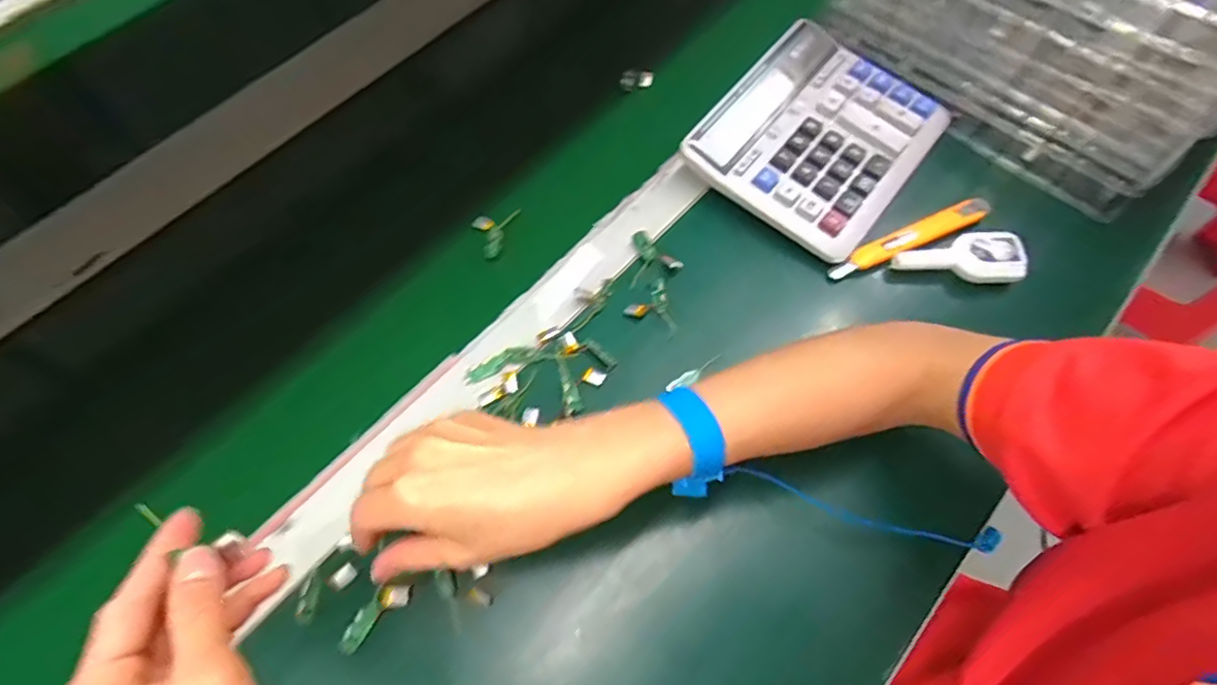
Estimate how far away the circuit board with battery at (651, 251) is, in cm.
46.4
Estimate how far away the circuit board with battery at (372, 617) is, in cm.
36.1
